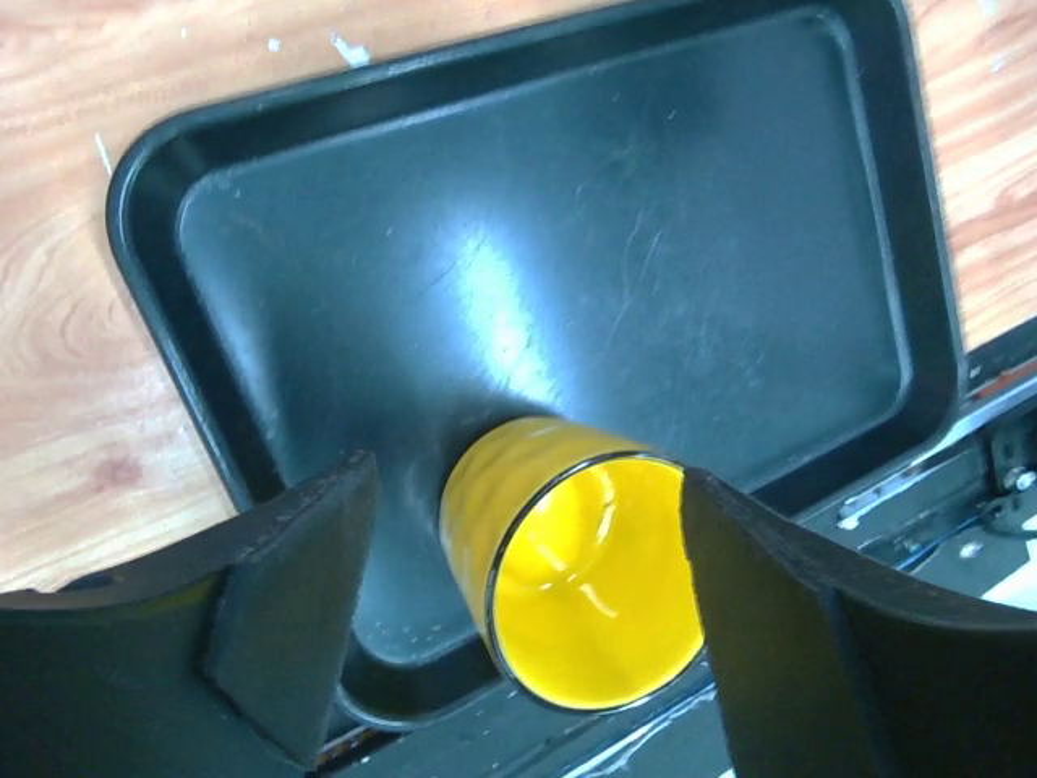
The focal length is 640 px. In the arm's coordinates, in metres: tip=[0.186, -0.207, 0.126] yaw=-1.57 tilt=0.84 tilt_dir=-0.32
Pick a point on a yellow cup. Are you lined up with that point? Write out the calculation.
Yellow cup: at (559, 511)
Going straight down, the gripper lands at: (432, 415)
Offset right in the picture: about 0.052 m
Offset up in the picture: about -0.040 m
Picture right, in the arm's axes = (cos(yaw), sin(yaw)) = (cos(-1.57), sin(-1.57)) = (0.001, -1.000)
Picture up, in the arm's axes = (-sin(yaw), cos(yaw)) = (1.000, 0.001)
Move = offset right * picture right + offset up * picture up = 0.052 * (0.001, -1.000) + (-0.040) * (1.000, 0.001) = (-0.040, -0.052) m
New position = tip + move = (0.186, -0.207) + (-0.040, -0.052) = (0.146, -0.259) m
Distance to move = sqrt((-0.040)^2 + (-0.052)^2) = 0.066 m
Lined up (within 0.02 m)? 0.066 >= 0.02, so no
